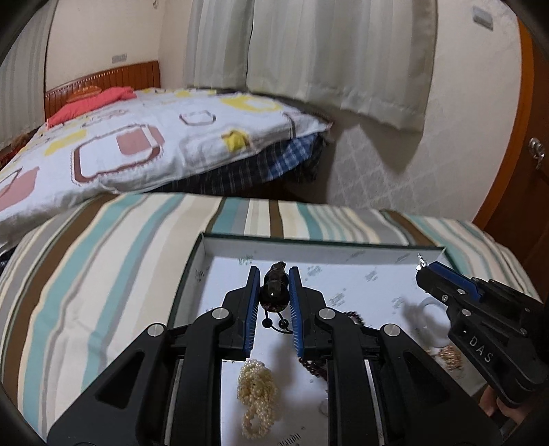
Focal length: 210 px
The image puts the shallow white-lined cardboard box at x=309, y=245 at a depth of 0.221 metres.
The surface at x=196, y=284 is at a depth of 0.193 metres.
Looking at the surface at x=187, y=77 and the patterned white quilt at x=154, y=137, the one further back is the surface at x=187, y=77.
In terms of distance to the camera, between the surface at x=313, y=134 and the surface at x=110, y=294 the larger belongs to the surface at x=313, y=134.
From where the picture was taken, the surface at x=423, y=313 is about 0.186 metres away.
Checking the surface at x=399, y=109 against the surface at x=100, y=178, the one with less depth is the surface at x=100, y=178.
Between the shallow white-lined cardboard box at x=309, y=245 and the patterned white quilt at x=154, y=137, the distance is 0.504 metres.
